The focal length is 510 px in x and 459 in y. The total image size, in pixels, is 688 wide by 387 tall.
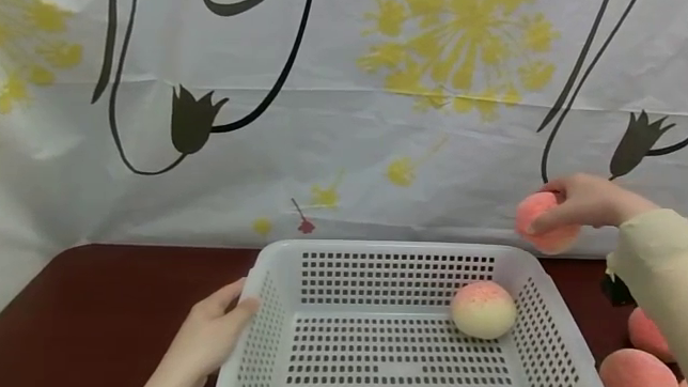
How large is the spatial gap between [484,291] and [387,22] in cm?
37.9

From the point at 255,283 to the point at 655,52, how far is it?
1.875 feet

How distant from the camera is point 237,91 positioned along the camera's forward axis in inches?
25.01

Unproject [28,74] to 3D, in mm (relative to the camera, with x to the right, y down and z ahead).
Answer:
(-353, -151, 607)

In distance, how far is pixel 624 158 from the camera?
2.217 feet

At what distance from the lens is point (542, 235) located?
0.558m

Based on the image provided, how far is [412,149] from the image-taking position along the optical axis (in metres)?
0.697

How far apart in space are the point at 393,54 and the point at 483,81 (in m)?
0.124

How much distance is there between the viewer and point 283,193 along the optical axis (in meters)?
0.742

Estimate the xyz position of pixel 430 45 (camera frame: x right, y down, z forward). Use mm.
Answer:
(106, -203, 610)

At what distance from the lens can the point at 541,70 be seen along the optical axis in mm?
613

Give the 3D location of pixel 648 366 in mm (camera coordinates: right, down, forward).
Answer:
(321, 203, 525)

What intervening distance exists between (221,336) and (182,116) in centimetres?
31.3

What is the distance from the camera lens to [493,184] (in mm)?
699

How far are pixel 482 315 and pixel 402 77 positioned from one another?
340mm

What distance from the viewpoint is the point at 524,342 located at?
1.956ft

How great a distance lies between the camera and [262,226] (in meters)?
0.770
